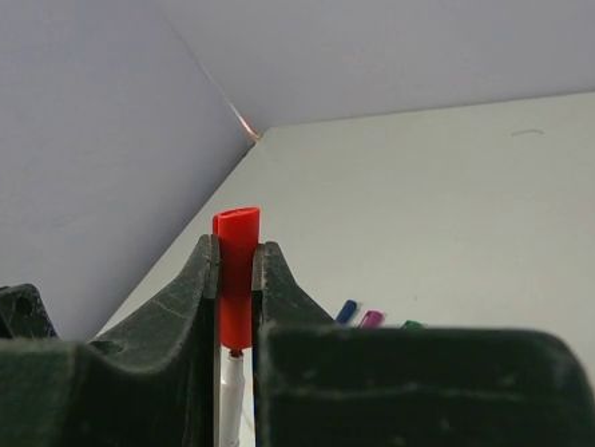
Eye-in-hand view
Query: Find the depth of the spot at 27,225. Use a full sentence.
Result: The estimated depth of the spot at 27,225 from the camera is 743 millimetres.
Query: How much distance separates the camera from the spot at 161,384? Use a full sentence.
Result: The distance between the lens and the spot at 161,384 is 62 millimetres.
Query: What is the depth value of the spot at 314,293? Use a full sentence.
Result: Looking through the camera, the spot at 314,293 is about 611 millimetres away.
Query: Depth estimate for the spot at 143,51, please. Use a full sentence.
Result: The spot at 143,51 lies at roughly 860 millimetres from the camera.
